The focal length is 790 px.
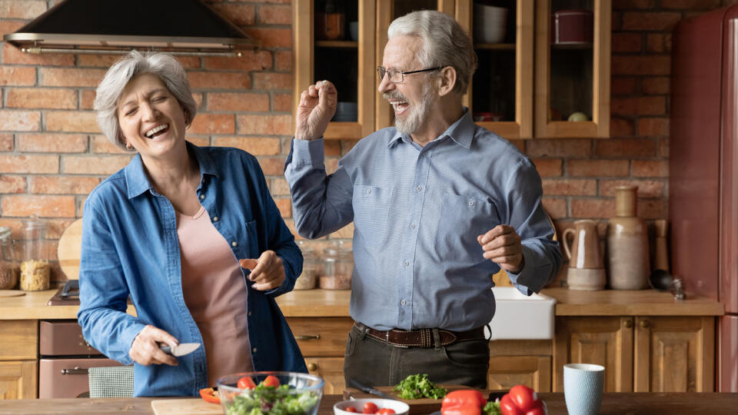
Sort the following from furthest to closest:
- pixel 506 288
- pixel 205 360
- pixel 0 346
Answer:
pixel 506 288 > pixel 0 346 > pixel 205 360

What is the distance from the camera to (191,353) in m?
1.73

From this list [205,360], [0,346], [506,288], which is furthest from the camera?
[506,288]

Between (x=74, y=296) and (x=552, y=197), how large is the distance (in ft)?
6.47

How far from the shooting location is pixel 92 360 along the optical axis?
272cm

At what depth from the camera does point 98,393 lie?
185 centimetres

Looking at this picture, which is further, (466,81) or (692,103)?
(692,103)

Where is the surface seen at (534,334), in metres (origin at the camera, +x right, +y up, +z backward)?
(0.59, -0.45, -2.82)

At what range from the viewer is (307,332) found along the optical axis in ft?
9.24

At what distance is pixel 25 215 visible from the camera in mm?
3229

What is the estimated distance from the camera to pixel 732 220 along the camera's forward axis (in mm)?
2885

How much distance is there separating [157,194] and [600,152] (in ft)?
7.31

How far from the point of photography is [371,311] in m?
1.96

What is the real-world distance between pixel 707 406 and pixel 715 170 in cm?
159

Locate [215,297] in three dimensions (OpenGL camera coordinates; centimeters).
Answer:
(-34, -20, -177)

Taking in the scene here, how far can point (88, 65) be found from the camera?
322 cm

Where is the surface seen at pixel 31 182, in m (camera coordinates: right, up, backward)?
(-1.38, 0.10, -3.23)

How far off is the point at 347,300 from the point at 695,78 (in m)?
1.63

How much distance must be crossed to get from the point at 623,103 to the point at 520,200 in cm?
173

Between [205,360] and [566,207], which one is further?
[566,207]

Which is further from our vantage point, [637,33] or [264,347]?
[637,33]

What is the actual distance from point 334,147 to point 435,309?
1562mm

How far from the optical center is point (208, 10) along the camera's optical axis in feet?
9.57
